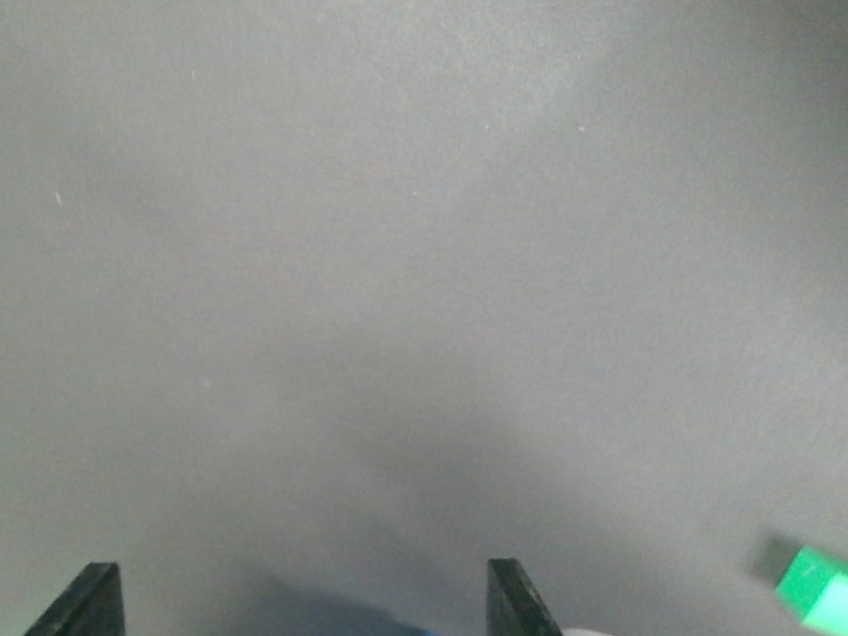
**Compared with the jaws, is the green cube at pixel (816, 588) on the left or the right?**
right

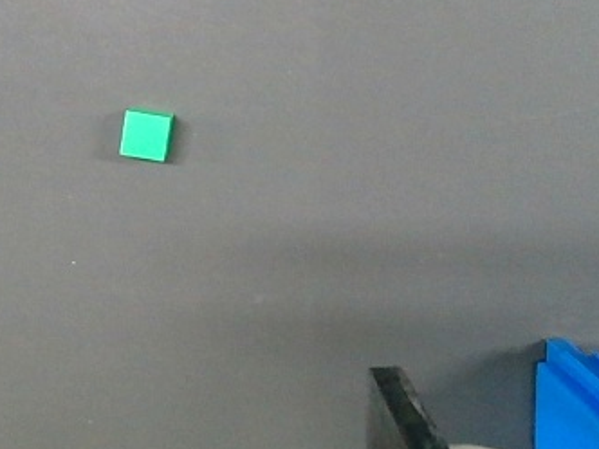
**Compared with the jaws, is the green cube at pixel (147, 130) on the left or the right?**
left

